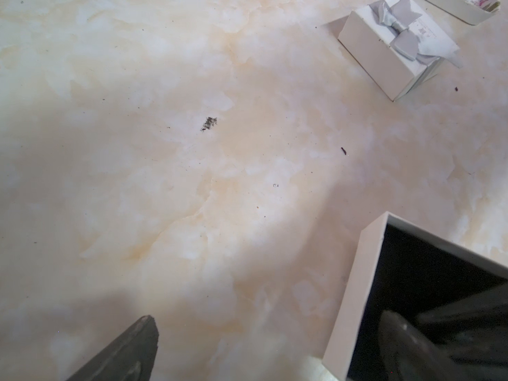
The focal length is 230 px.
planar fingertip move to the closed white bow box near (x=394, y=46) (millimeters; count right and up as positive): +103, +105
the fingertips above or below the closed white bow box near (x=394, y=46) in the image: below
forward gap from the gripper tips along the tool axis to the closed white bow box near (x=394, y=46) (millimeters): 154
